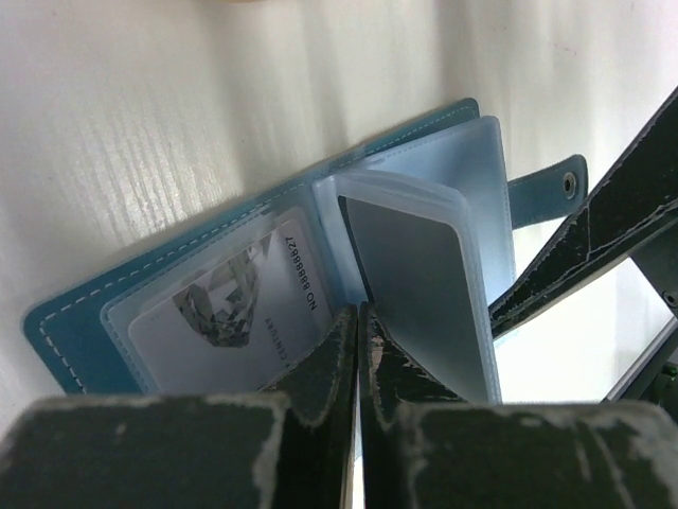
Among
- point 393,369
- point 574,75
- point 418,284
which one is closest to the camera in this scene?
point 393,369

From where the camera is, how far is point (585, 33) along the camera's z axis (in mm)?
221

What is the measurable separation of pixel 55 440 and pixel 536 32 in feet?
0.736

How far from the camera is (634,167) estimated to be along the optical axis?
100mm

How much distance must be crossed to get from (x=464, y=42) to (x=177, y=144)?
0.378 feet

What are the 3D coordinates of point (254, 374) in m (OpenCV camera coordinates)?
(-0.023, 0.033, 0.126)

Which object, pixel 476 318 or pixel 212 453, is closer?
pixel 212 453

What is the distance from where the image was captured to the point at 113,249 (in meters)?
0.109

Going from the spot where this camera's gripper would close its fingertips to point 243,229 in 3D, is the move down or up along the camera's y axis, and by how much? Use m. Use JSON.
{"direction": "up", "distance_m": 0.026}

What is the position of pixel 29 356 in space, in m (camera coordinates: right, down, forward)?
(-0.067, 0.022, 0.102)

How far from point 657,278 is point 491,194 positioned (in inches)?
2.45

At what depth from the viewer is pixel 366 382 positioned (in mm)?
85

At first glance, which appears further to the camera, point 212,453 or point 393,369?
point 393,369

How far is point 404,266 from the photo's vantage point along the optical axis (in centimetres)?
11.5

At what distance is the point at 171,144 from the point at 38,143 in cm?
2.7

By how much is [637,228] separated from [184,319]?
0.358ft

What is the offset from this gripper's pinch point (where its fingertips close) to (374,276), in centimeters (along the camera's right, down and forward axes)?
(0.4, -1.3, -1.9)

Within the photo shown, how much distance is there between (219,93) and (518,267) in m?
0.159

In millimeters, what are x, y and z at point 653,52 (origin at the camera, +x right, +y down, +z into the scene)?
(197, -127, 274)

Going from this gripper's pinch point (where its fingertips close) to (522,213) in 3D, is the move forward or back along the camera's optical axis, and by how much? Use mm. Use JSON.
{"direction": "forward", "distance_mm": 34}

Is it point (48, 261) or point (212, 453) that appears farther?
point (48, 261)

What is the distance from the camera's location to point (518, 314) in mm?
122

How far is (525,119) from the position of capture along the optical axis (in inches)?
7.92

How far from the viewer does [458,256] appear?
0.097 metres

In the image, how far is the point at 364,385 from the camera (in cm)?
8.4

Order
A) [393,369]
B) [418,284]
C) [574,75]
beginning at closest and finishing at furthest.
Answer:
[393,369], [418,284], [574,75]

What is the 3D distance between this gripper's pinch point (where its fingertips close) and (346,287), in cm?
1.3
